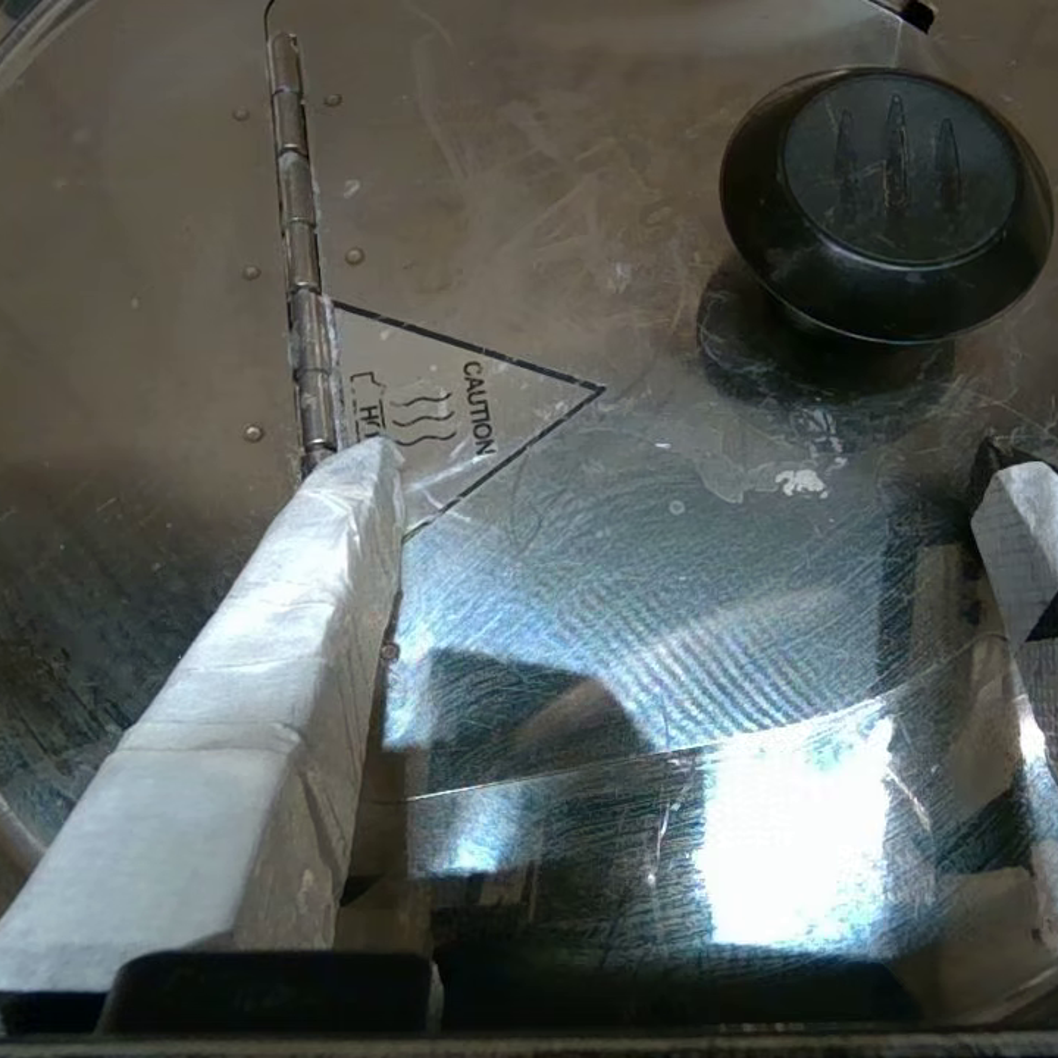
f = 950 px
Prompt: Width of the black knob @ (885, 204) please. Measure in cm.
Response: 3.1 centimeters

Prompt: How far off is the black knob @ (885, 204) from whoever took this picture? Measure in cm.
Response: 8.5 centimeters

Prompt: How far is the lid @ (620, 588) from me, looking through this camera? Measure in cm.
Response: 9.5 centimeters

